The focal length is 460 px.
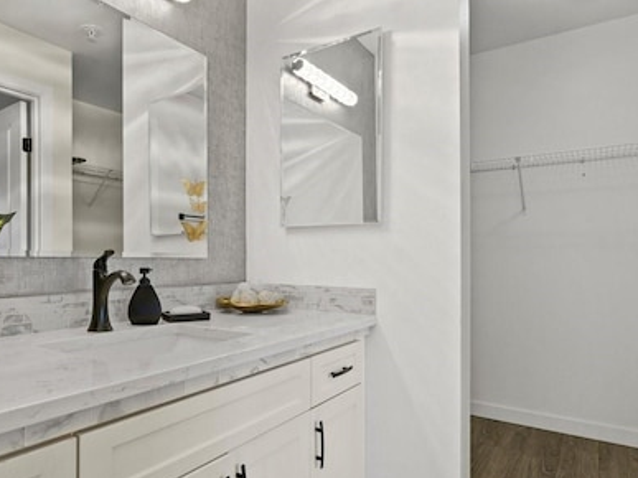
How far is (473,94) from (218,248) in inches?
98.2

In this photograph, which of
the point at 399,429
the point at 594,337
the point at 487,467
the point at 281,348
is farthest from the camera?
the point at 594,337

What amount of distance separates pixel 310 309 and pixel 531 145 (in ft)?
7.30

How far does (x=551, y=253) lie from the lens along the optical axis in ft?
10.6

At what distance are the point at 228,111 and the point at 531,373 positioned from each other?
2.62 metres

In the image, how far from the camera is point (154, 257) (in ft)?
5.48

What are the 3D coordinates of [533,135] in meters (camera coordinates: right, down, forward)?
(1.41, -0.68, 3.34)

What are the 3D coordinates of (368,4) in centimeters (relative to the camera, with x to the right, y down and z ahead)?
(18, -90, 188)

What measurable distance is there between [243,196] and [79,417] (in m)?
1.50

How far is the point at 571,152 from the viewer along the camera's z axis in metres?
3.17

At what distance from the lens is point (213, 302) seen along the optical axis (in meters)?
1.89

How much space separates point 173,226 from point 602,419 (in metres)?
2.87

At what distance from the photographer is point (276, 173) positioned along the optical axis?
2059mm

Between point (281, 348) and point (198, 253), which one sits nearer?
point (281, 348)

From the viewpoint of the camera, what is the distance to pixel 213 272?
194 cm

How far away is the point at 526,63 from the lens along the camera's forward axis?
3405 millimetres

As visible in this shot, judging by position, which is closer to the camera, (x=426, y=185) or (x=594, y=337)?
(x=426, y=185)

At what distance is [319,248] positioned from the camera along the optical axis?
1.93 m

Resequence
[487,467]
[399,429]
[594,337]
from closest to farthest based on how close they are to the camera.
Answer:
[399,429] → [487,467] → [594,337]

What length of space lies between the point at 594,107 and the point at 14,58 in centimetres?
320

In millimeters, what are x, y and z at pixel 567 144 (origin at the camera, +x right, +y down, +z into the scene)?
(1573, -595, 3224)

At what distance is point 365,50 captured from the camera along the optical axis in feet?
6.08

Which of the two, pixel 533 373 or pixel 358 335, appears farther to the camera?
pixel 533 373
